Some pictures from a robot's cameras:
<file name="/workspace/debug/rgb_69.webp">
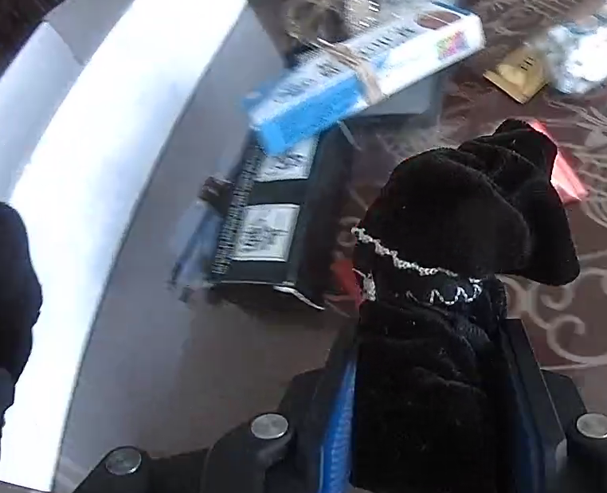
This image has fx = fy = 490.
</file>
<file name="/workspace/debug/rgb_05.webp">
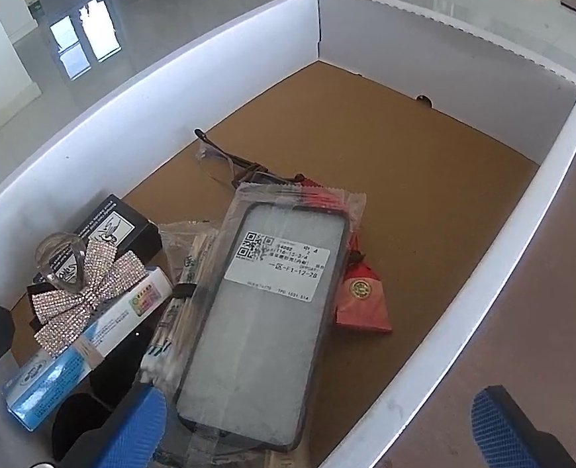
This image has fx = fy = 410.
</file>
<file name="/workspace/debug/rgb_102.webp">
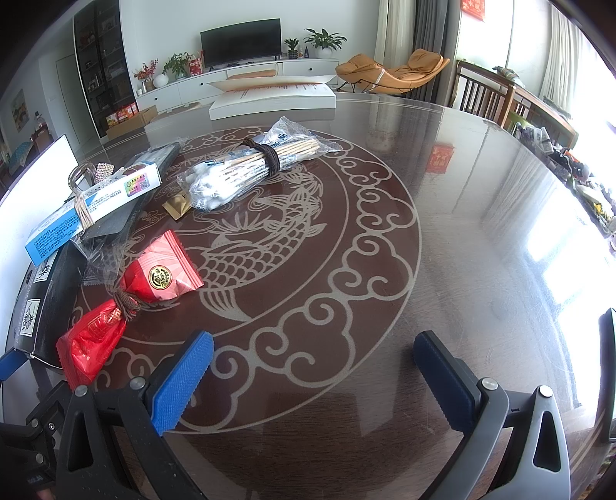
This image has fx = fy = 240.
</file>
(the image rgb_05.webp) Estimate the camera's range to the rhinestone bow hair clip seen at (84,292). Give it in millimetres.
235 mm
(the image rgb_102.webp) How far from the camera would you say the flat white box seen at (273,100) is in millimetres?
305 mm
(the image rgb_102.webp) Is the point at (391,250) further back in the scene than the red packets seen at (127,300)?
yes
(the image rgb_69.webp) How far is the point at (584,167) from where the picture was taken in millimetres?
215 mm
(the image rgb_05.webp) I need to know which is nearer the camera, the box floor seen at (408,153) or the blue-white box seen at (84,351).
the blue-white box
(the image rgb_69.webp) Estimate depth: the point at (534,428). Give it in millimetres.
71 mm
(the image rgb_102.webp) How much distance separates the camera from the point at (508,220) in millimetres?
176 mm
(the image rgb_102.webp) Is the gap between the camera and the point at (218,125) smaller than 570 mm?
yes
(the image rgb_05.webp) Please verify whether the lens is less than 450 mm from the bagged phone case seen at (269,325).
yes
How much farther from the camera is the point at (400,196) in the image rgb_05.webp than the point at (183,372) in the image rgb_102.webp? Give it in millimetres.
255 mm
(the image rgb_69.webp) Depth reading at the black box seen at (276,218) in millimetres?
248 mm
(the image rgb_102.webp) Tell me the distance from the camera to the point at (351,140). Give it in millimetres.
248 mm
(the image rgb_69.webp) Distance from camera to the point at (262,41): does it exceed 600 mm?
no
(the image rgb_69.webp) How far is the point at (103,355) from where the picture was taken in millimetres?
325 mm
